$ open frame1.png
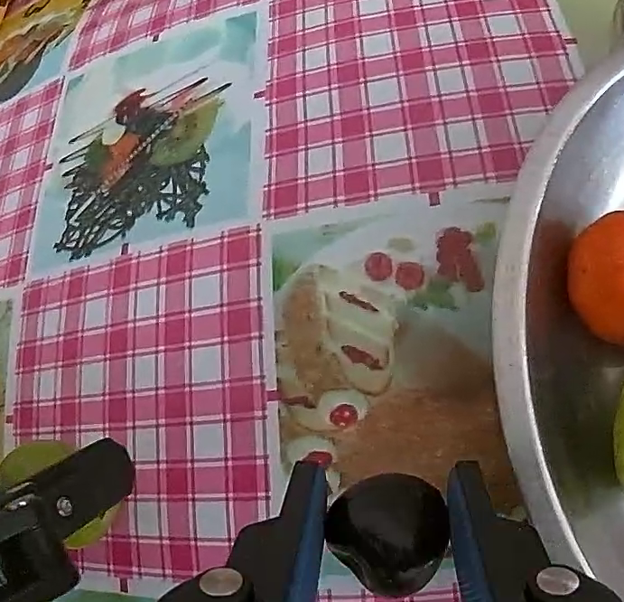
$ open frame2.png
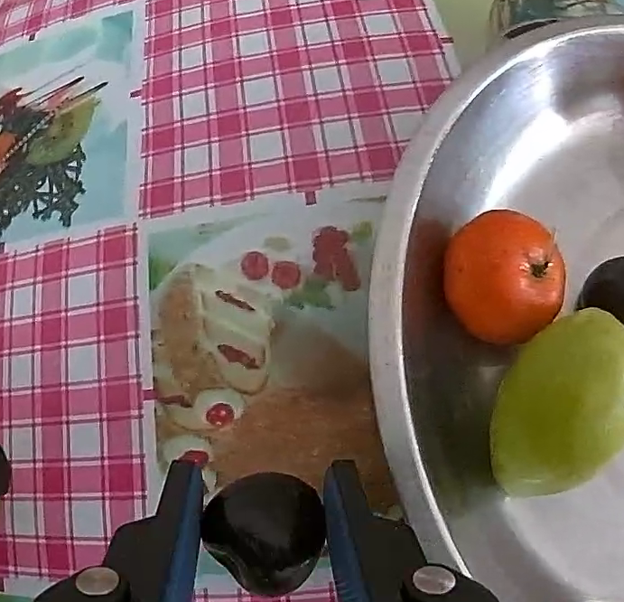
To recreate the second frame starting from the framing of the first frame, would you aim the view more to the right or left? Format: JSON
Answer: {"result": "right"}
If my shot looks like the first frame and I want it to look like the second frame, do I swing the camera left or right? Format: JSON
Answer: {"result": "right"}
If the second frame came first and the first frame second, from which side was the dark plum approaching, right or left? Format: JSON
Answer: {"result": "left"}
